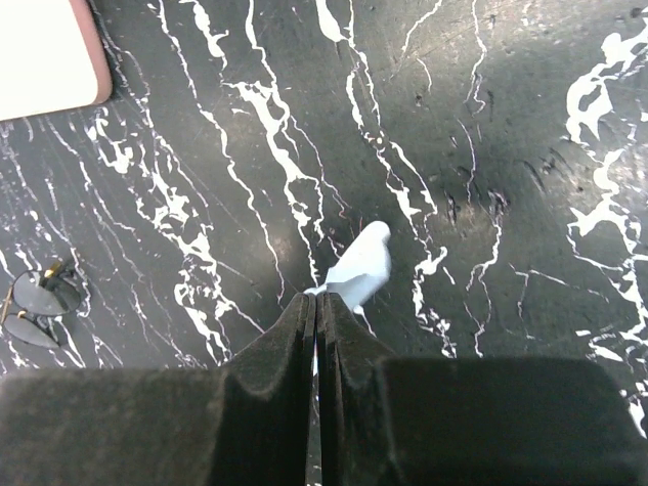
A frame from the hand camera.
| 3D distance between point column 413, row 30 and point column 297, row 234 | 0.130 meters. |
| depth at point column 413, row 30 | 0.186 meters. |
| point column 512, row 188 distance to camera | 0.196 meters. |
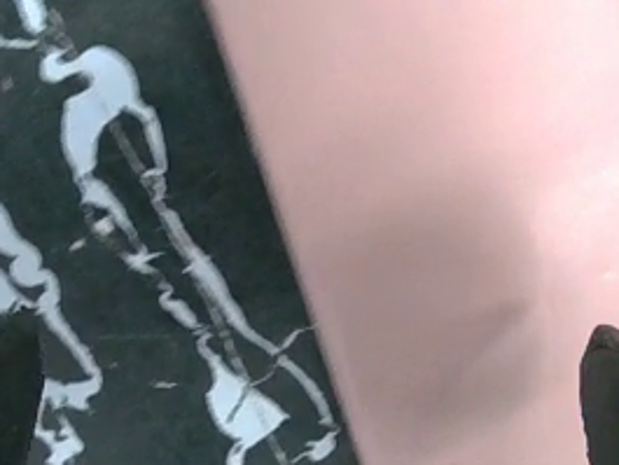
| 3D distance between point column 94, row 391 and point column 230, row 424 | 0.031 meters. |
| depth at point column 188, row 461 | 0.209 meters. |
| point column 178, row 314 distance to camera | 0.199 meters. |
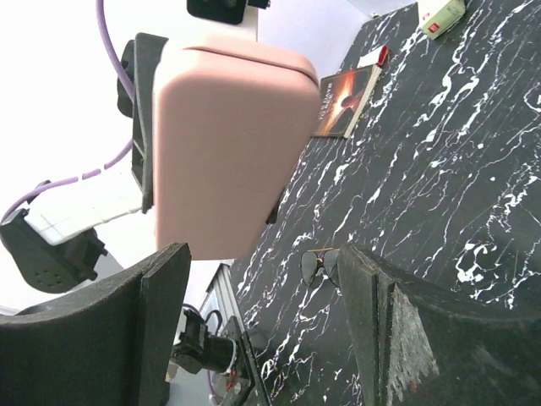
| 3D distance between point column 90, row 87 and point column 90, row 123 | 0.077 meters. |
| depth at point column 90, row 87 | 0.709 meters. |
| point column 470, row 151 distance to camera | 0.373 meters. |
